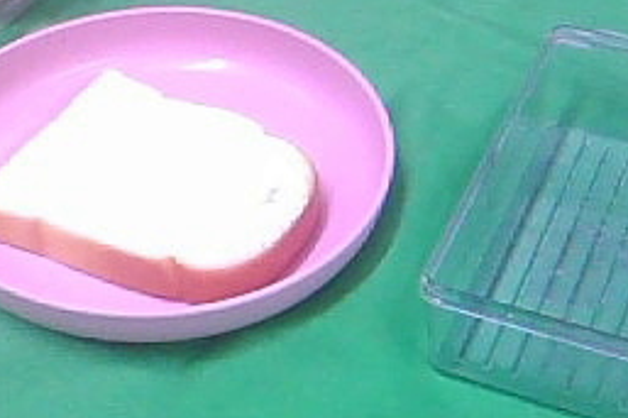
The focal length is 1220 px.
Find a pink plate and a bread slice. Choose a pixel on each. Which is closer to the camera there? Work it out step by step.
Pink plate: at (260, 67), depth ≈ 58.8 cm
Bread slice: at (162, 194), depth ≈ 50.3 cm
Depths: 50.3 < 58.8
Closer: bread slice
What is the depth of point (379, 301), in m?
0.501
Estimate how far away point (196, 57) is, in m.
0.596
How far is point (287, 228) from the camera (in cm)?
49.7
